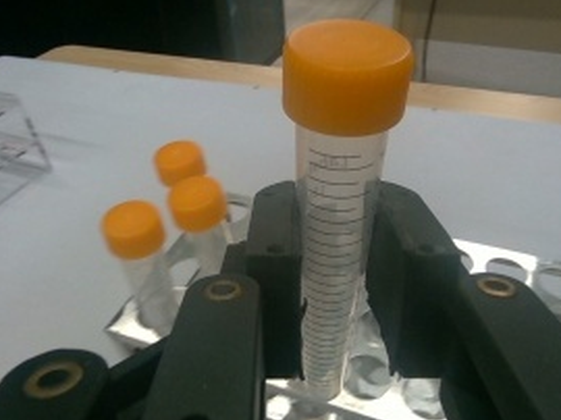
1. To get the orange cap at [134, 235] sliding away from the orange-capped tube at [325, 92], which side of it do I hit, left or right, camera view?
Right.
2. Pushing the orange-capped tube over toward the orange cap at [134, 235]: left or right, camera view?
Left.
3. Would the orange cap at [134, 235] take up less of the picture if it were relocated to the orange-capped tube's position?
No.
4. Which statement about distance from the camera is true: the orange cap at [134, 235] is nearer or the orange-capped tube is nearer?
The orange-capped tube is nearer.
